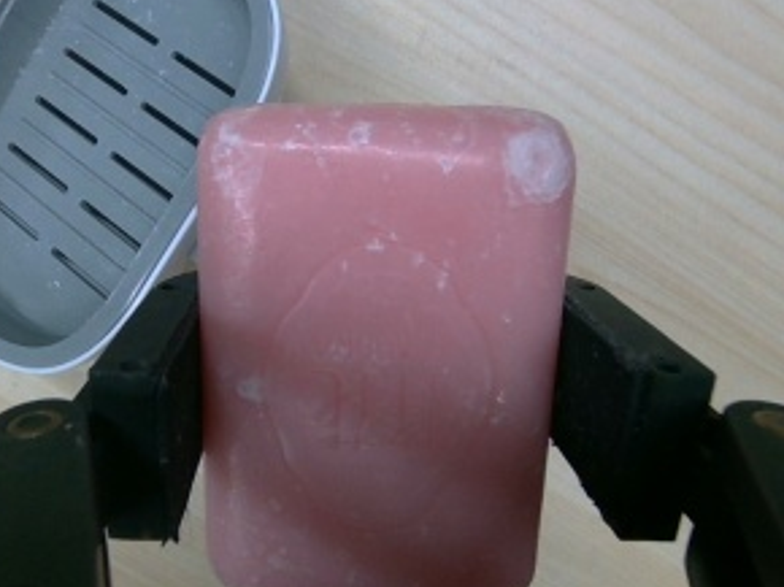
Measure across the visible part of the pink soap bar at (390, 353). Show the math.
True size ≈ 4.6 cm
Edge pixels: (206, 353), (555, 353)
Apparent size = 555 - 206 = 349 px
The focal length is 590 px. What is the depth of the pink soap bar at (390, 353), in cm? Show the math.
Depth = focal length · true size / apparent size = 590 · 4.6 / 349 = 7.8 cm
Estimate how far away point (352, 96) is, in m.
0.200
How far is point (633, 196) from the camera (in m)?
0.201
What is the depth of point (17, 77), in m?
0.173
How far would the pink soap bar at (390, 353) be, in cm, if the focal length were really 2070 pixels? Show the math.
Depth = focal length · true size / apparent size = 2070 · 4.6 / 349 = 27.3 cm
